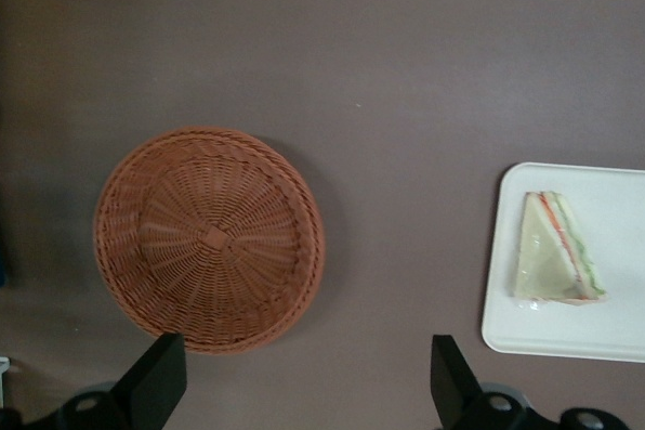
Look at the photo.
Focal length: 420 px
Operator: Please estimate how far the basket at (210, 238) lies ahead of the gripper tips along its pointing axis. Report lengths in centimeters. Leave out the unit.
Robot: 39.5
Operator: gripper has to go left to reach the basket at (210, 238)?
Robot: yes
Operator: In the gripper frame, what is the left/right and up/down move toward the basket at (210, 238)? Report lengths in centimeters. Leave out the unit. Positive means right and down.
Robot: -16.3, 5.8
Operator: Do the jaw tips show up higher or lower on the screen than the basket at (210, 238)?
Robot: lower
